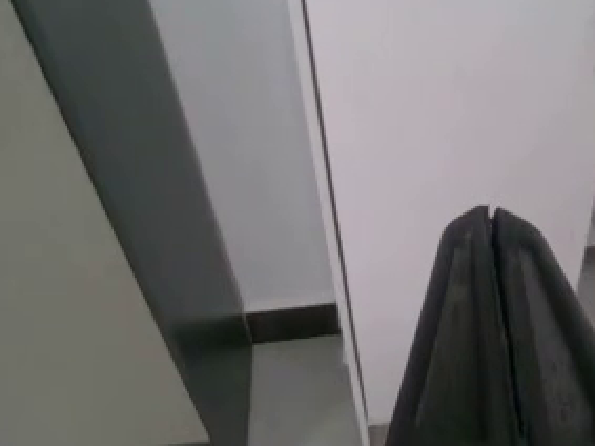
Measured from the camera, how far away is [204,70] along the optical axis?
887 mm

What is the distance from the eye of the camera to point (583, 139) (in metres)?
0.59

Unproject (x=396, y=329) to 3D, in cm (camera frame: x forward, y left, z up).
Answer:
(76.0, -10.9, -11.7)

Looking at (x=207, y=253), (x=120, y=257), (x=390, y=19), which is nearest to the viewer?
(x=390, y=19)

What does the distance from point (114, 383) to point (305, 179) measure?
0.36 metres

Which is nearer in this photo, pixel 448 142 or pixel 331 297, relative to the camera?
pixel 448 142

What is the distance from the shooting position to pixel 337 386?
44.89 inches

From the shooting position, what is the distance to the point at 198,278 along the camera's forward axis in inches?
36.39

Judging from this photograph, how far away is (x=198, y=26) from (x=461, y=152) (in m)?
0.39

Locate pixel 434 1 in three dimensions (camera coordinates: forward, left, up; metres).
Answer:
(0.500, -0.098, 0.159)

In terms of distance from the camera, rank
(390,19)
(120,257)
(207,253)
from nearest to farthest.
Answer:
(390,19) → (120,257) → (207,253)

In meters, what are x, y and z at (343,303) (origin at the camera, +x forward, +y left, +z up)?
(0.722, -0.049, -0.084)

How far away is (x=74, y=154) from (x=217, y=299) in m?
0.44

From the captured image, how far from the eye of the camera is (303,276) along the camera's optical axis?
3.746 feet

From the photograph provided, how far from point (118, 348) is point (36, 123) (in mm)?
284

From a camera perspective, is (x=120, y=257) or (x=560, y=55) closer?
(x=560, y=55)

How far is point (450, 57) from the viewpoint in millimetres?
532

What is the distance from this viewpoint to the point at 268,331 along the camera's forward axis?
1.22m

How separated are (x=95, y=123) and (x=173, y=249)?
0.23 m

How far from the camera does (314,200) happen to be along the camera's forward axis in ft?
3.36

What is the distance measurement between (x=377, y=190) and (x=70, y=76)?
256mm

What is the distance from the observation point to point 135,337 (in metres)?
0.76
